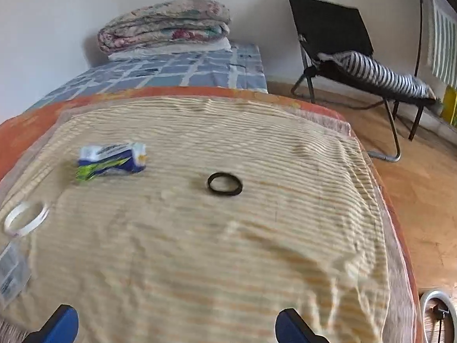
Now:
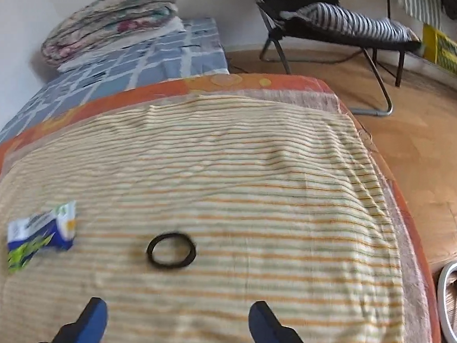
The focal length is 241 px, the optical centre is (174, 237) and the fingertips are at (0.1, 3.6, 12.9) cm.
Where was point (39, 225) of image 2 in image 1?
[112, 153]
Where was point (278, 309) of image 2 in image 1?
[298, 231]
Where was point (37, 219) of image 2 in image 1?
[110, 148]
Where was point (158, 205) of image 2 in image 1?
[214, 158]
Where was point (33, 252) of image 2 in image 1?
[104, 169]
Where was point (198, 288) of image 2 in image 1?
[242, 208]
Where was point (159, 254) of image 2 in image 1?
[215, 185]
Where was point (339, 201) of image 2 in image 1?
[340, 182]
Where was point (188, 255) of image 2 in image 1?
[237, 188]
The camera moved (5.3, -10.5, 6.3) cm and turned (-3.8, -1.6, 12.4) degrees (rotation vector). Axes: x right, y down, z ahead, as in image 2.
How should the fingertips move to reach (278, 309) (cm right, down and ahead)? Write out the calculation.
In image 1: (298, 231)
Lens distortion: too large to triangulate
Depth ≈ 16.5 cm
Right of the camera ≈ 7.9 cm
Down from the camera ≈ 5.5 cm
From the fingertips = (right, down, depth) - fingertips = (7.9, 5.5, 16.5) - (0.1, 3.6, 12.9) = (7.8, 1.9, 3.6) cm
Between the fingers? no
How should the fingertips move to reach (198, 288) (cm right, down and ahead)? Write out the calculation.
In image 1: (242, 208)
Lens distortion: small
With the camera's turn undone = (242, 208) rotated by (3.8, 1.6, -12.4) degrees = (240, 176)
Disparity in y = 176 - 288 = -112 px
Pixels from centre = 176 - 237 = -61 px
Depth = (focal length × move down - pixels from centre × move ahead) / disparity = (241 × (-10.5) - (-61) × 6.3) / (-112) = (-2530.5 - (-384.3)) / (-112) = -2146.2 / (-112) = 19.2 cm
Right of the camera = (x - centre x) × depth / focal length = (198 - 174) × 19.2 / 241 = 1.9 cm
Down from the camera = (y - centre y) × depth / focal length = (288 - 237) × 19.2 / 241 = 4.1 cm
From the fingertips = (right, down, depth) - fingertips = (1.9, 4.1, 19.2) - (0.1, 3.6, 12.9) = (1.8, 0.5, 6.3) cm
Between the fingers? no
